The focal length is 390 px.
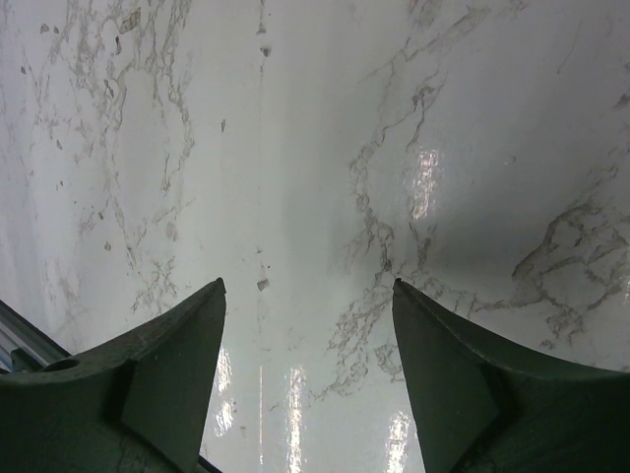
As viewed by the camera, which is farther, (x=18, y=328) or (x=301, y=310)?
(x=18, y=328)

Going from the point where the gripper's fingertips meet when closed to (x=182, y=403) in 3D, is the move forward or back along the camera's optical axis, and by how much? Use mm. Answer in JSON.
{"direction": "back", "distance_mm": 49}

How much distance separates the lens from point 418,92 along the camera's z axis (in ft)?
0.47

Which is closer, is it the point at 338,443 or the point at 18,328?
the point at 338,443

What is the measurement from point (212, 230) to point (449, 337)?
0.17m

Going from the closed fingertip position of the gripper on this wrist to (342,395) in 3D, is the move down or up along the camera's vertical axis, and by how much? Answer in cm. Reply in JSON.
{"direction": "down", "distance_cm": 5.9}

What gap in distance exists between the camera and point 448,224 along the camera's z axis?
0.15m

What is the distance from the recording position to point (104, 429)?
63 millimetres

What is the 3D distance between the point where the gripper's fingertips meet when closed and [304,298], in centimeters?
4.8

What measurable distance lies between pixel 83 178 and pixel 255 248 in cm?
19.8

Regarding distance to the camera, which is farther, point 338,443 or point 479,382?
point 338,443

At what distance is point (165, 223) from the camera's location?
0.842 feet

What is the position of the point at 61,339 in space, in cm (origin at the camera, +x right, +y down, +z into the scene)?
(-27.3, 11.0, 41.3)

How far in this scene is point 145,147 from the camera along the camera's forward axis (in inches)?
10.06

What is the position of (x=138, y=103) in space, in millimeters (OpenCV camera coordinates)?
(-115, -88, 251)

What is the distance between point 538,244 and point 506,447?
8.5cm

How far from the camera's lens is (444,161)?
14.4cm

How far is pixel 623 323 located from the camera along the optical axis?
0.12 metres

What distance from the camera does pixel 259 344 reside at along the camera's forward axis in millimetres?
223

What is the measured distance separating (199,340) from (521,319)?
11.1 cm

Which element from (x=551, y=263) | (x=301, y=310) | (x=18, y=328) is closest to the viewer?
(x=551, y=263)

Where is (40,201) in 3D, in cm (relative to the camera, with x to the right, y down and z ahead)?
(-27.0, -3.6, 37.6)

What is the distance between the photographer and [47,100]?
32.8 cm

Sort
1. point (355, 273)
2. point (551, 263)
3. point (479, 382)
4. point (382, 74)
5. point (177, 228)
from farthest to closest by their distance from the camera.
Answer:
point (177, 228) > point (355, 273) > point (382, 74) > point (551, 263) > point (479, 382)

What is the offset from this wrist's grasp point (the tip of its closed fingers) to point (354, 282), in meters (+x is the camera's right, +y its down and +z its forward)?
(0.021, 0.000, 0.027)

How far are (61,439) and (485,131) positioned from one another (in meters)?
0.14

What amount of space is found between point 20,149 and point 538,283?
462mm
